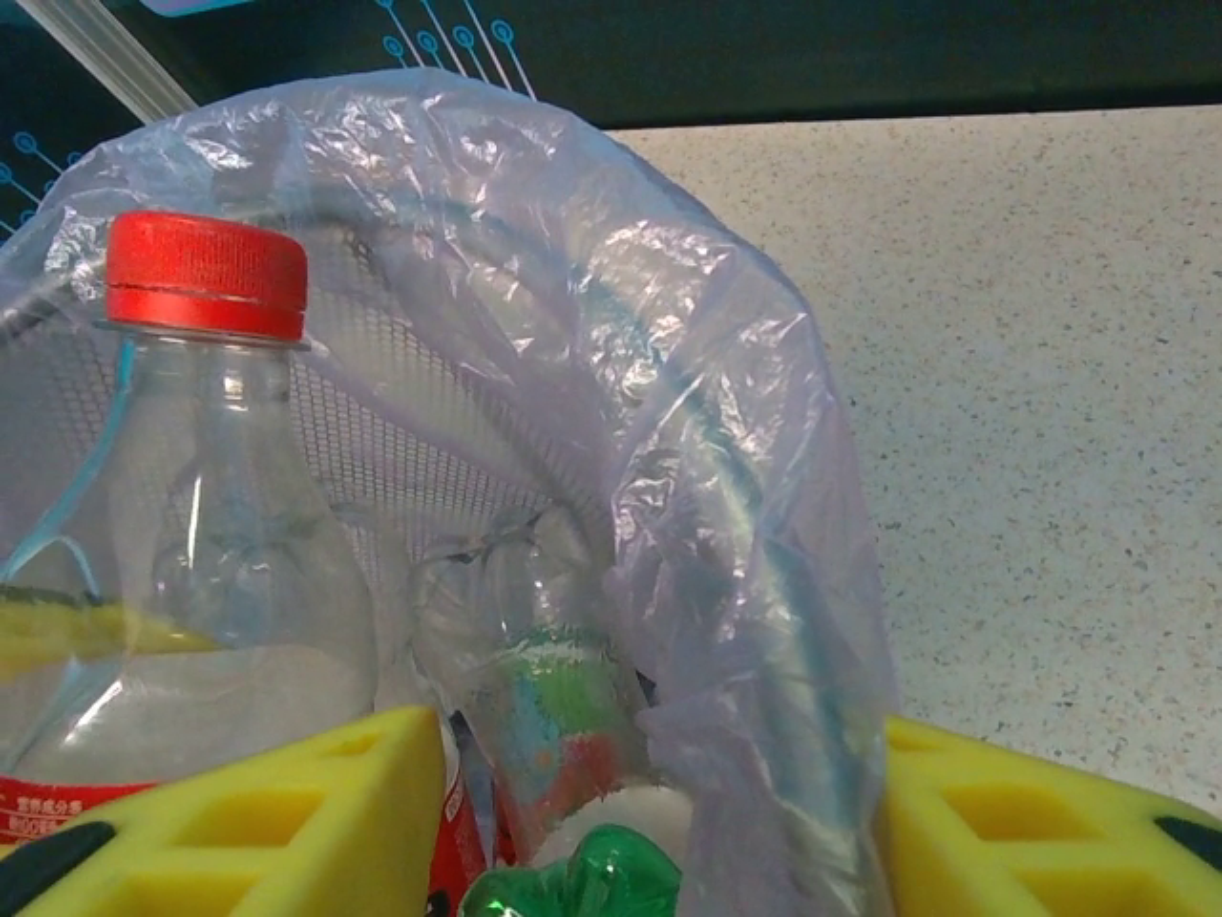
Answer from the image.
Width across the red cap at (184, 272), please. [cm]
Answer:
1.7 cm.
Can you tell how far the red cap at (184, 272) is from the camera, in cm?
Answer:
10.8 cm.
